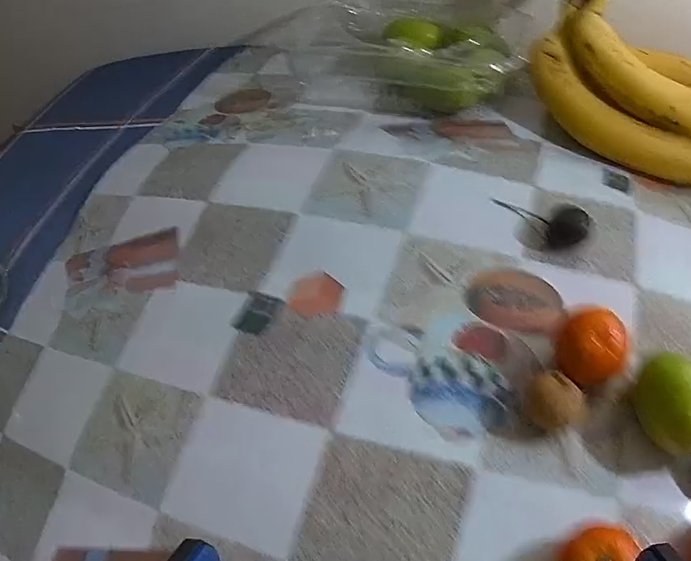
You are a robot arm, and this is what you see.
point (235,135) depth value = 0.363 meters
point (244,455) distance from viewpoint = 0.208 meters
point (502,17) distance from viewpoint = 0.382 meters
range to point (580,420) = 0.196 meters
camera-to-point (601,301) distance = 0.233 meters
